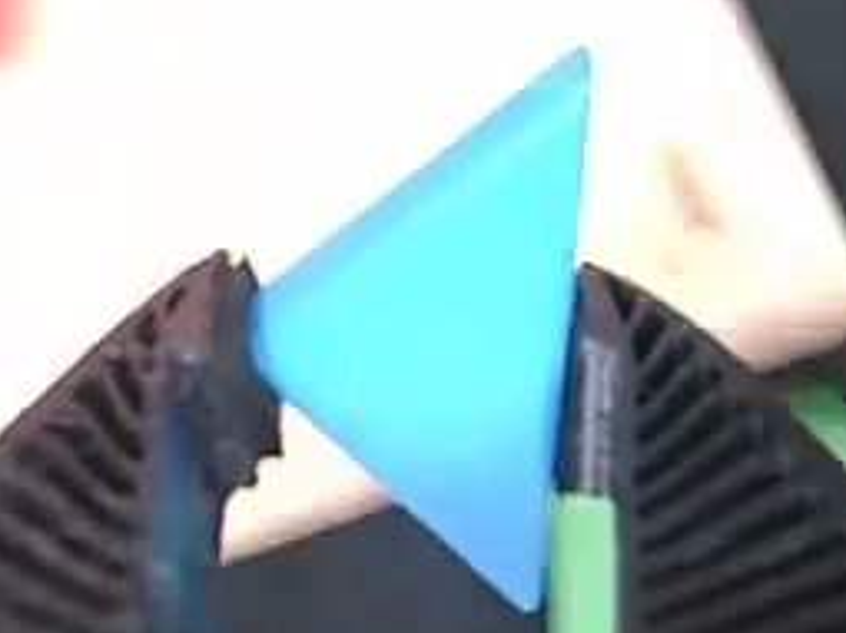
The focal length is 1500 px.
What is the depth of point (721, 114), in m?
0.155
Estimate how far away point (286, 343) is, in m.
0.120
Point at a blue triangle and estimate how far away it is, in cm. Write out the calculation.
Pixel: (416, 333)
Opposite edges: (255, 305), (569, 331)
Size in the image = sqrt((569 - 255)^2 + (331 - 305)^2) = 315 px
Physical size ≈ 2.5 cm
Depth = focal length * physical size / size in the image = 1500 * 2.5 / 315 = 11.9 cm
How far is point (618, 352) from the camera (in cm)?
11.7
